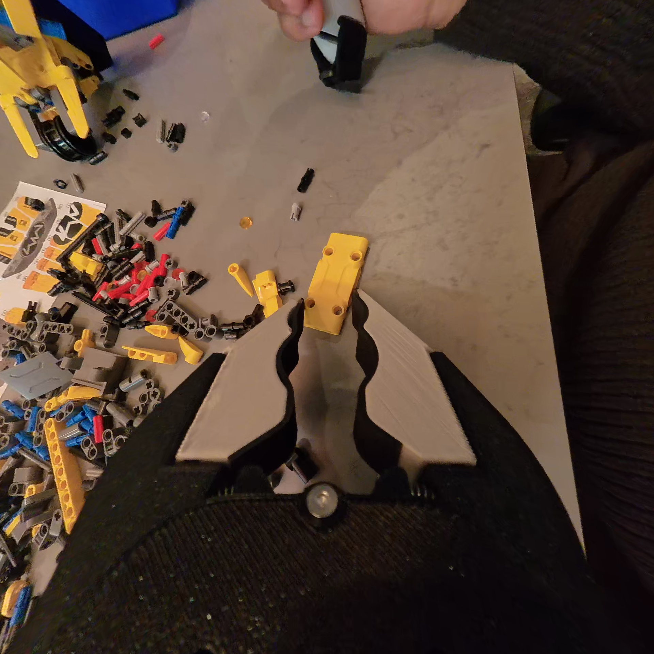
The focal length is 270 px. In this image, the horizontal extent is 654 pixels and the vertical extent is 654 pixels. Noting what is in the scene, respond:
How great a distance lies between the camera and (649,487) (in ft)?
0.33

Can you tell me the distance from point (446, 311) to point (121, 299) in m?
0.21

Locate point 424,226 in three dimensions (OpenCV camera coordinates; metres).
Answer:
(0.055, -0.057, 0.154)

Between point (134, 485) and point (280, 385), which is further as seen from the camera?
point (280, 385)

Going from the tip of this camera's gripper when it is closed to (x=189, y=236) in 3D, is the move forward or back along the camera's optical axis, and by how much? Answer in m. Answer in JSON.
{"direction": "forward", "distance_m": 0.043}

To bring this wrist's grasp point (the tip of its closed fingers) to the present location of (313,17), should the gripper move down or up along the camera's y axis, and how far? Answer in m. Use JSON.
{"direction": "up", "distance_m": 0.144}

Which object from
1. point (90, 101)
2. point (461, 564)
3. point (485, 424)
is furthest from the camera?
point (90, 101)

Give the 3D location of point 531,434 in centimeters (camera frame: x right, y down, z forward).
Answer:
(8.8, 4.6, 11.8)

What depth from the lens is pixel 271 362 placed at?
3.57 inches

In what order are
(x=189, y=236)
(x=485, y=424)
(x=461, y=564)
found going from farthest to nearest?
1. (x=189, y=236)
2. (x=485, y=424)
3. (x=461, y=564)

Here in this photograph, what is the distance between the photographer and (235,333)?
161 millimetres

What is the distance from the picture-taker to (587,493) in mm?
114

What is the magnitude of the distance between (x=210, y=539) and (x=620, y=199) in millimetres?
215

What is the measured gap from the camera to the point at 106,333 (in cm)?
18.2

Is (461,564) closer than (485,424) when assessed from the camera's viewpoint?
Yes

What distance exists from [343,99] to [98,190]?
8.43 inches

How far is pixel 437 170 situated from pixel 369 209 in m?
0.04

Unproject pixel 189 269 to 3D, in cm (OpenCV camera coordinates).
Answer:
(-9.4, -4.0, 18.8)

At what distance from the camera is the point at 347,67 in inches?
6.63

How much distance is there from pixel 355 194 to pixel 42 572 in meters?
0.29

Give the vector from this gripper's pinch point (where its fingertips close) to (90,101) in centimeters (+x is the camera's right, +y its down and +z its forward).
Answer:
(-23.2, -20.7, 11.7)

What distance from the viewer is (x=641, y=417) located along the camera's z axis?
107 mm

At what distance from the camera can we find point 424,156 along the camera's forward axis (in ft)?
0.54

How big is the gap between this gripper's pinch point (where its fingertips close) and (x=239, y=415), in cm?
9.1

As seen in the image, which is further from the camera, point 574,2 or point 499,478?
point 574,2

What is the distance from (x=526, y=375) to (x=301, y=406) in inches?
4.24

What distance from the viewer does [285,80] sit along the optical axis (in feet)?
0.69
